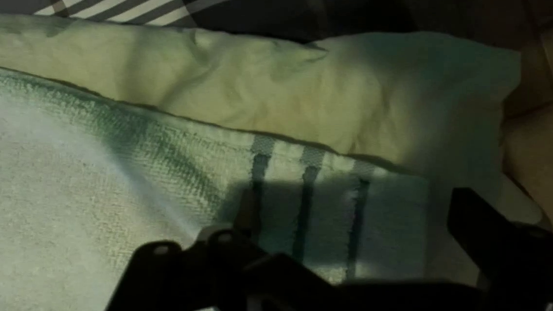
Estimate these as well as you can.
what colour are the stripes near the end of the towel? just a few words dark grey
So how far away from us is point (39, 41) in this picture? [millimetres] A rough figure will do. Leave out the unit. 198
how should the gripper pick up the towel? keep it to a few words pinch an edge and lift gently
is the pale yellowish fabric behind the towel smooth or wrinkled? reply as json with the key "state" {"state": "wrinkled"}
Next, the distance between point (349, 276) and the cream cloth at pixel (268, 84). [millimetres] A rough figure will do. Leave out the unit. 101
